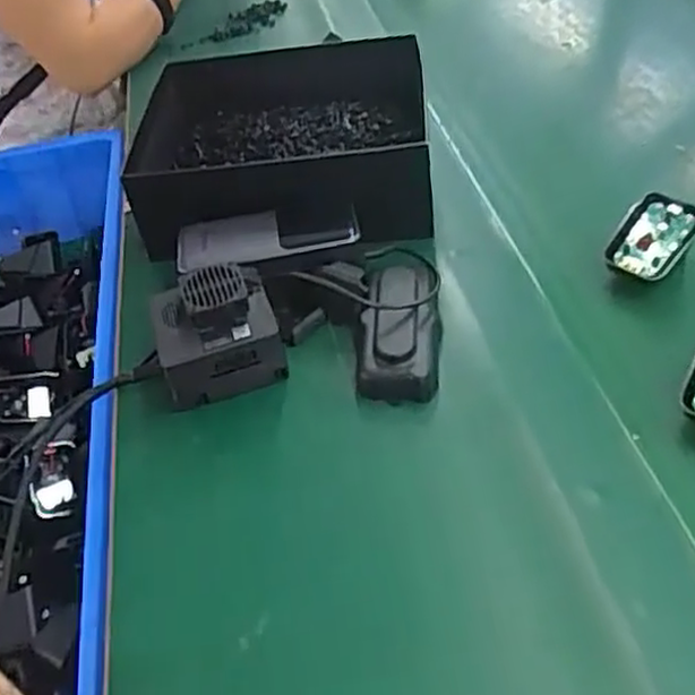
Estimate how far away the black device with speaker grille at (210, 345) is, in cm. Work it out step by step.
Endpoints: (196, 269), (235, 396)
Physical size: about 8.7 cm
Apparent size = sqrt((235 - 196)^2 + (396 - 269)^2) = 133 px
Focal length: about 790 px
Depth = focal length * physical size / apparent size = 790 * 8.7 / 133 = 51.7 cm
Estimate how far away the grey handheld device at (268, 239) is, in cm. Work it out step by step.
Endpoints: (176, 247), (359, 227)
Physical size: about 13.2 cm
Apparent size = sqrt((359 - 176)^2 + (247 - 227)^2) = 184 px
Depth = focal length * physical size / apparent size = 790 * 13.2 / 184 = 56.7 cm
